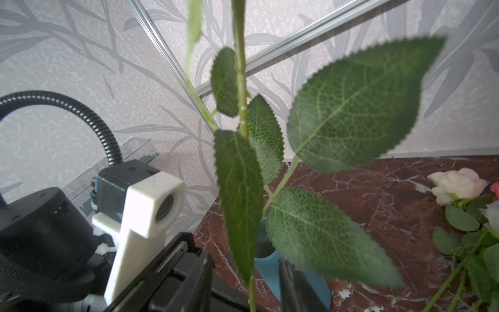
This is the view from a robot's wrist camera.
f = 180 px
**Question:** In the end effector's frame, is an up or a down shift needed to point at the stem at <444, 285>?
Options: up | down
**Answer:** down

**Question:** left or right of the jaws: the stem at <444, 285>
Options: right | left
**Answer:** right

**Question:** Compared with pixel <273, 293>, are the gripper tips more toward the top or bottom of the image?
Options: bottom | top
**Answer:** top

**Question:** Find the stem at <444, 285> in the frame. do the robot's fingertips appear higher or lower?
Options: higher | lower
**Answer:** higher

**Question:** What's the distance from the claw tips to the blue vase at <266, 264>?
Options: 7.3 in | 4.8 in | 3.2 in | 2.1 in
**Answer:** 7.3 in

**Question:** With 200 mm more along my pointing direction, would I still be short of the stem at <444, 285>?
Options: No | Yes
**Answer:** No

